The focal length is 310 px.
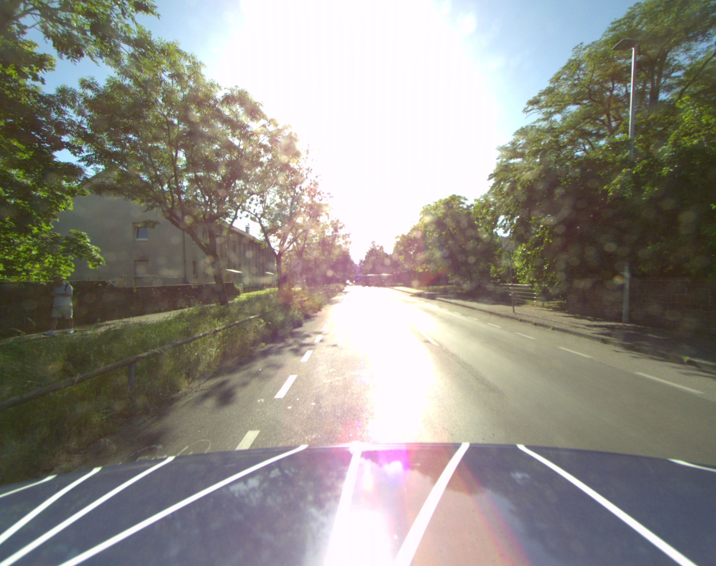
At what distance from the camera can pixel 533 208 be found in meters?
13.1

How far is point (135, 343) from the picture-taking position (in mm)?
6247

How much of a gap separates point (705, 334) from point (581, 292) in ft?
14.8

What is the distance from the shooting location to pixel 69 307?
9.36m

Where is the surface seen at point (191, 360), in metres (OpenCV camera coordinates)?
(-3.07, 1.43, 5.80)

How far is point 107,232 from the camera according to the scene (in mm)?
22924

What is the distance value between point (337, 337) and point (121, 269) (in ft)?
71.1

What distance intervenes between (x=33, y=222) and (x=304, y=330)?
7967mm

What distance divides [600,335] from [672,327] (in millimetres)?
1761

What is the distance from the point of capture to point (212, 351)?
20.6ft

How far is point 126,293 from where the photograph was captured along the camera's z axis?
1304 cm

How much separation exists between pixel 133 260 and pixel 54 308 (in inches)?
639

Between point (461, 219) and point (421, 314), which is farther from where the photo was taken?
point (461, 219)

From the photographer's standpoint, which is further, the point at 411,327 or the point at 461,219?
the point at 461,219

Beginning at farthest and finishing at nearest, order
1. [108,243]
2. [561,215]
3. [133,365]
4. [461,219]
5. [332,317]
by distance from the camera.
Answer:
[461,219] → [108,243] → [332,317] → [561,215] → [133,365]

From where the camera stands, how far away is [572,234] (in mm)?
10691

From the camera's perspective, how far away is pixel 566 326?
10.6 meters

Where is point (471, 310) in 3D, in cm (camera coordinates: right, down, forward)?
(614, 149, 1688)

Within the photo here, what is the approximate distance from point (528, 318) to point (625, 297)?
3.42m

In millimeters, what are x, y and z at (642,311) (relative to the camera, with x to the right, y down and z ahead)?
(8643, 871, 9434)

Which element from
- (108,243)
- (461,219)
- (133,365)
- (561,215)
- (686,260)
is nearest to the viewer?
(133,365)

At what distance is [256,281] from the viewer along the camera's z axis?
44559mm

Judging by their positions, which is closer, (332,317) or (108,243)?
(332,317)
